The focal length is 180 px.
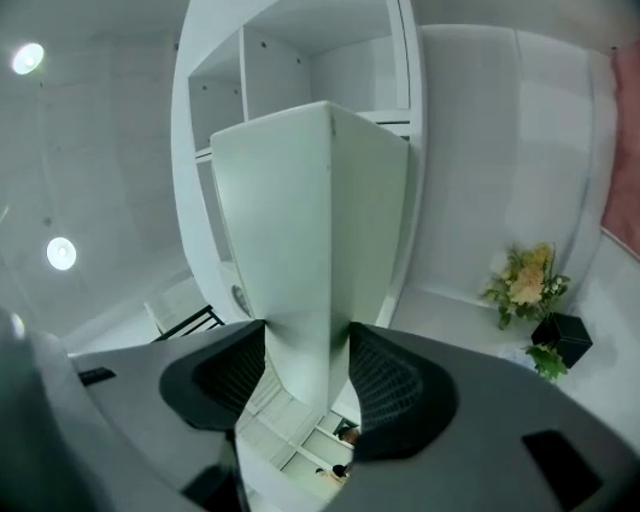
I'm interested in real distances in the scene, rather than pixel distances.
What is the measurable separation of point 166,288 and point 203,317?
146.3 cm

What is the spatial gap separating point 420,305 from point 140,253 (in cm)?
386.8

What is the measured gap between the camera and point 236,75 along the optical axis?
39.0 centimetres

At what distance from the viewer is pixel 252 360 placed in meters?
0.082

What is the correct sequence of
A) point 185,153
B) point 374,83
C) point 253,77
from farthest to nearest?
point 185,153
point 374,83
point 253,77

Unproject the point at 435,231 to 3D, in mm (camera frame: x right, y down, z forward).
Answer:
(298, -57, 427)

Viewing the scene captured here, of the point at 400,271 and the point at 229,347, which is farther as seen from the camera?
the point at 400,271

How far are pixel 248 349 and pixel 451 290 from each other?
56.8 centimetres

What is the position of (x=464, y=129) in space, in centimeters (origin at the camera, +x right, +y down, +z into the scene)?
(31.8, -26.3, 28.3)

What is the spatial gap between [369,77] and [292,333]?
20.98 inches

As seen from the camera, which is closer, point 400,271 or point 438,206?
point 400,271

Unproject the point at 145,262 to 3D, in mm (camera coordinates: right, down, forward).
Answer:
(-3085, 179, 2480)

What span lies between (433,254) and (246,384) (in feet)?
1.691

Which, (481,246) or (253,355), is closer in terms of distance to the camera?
(253,355)

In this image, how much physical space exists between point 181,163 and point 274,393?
3.025 metres

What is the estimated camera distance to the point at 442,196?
38.0cm

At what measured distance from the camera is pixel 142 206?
7.228 ft

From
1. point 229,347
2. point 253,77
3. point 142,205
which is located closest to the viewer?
point 229,347

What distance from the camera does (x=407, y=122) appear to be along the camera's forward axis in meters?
0.176

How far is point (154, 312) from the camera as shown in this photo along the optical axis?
2.847 metres

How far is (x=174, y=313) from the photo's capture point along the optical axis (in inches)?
127.13

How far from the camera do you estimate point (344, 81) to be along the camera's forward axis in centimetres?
34.8

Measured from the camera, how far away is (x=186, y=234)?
166.4 cm
